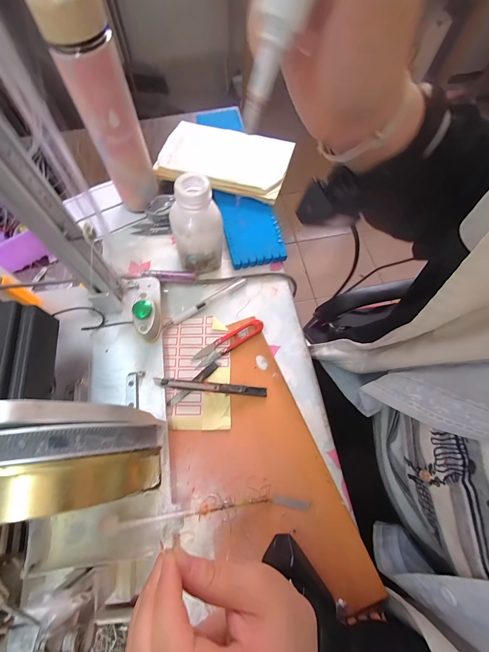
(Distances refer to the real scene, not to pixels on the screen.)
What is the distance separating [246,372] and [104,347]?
18.5 centimetres

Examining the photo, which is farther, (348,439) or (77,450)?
(348,439)

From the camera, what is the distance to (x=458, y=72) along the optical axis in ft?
5.309

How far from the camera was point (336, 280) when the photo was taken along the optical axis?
1.158 m

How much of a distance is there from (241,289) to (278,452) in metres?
0.220

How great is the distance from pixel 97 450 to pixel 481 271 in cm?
24.5

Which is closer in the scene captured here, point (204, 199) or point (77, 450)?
point (77, 450)

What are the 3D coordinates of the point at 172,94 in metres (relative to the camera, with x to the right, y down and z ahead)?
(-0.400, -1.241, 1.512)

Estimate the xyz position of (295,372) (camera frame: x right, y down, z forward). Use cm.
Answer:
(6.3, 6.3, 33.7)

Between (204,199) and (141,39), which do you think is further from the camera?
(141,39)

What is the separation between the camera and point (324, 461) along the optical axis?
0.294 metres

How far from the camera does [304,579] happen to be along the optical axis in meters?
0.209

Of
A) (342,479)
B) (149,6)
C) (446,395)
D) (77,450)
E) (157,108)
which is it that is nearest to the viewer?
(77,450)

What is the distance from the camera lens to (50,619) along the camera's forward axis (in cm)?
13.8

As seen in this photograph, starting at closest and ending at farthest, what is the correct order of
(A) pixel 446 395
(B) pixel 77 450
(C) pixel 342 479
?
(B) pixel 77 450
(A) pixel 446 395
(C) pixel 342 479

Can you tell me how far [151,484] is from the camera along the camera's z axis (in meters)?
0.165

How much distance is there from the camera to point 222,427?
301 mm

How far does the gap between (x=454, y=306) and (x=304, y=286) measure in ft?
3.225

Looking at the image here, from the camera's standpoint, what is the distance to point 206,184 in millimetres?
301

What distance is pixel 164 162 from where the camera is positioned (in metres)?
0.438

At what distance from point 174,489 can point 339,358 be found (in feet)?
0.890

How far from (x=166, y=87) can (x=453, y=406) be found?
1891mm

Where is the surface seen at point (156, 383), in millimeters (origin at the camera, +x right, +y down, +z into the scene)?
(-106, 71, 304)
